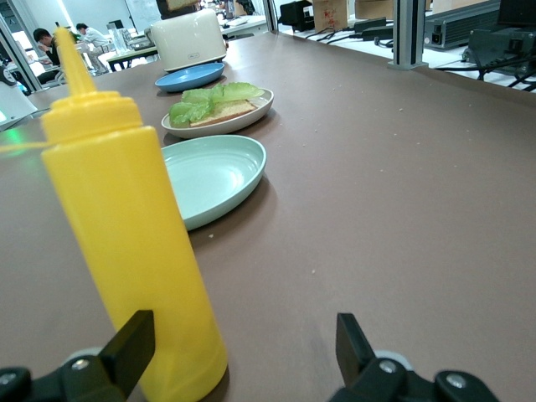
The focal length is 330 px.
### What depth direction, closer to the camera or farther from it, takes the mint-green plate at pixel [214, 171] to the yellow squeeze bottle?
Closer

### In this photo, is the yellow squeeze bottle on the right or the left side of the gripper?
Left

### In this photo, is the gripper on the left or the right side of the mint-green plate at pixel [214, 171]?
Right

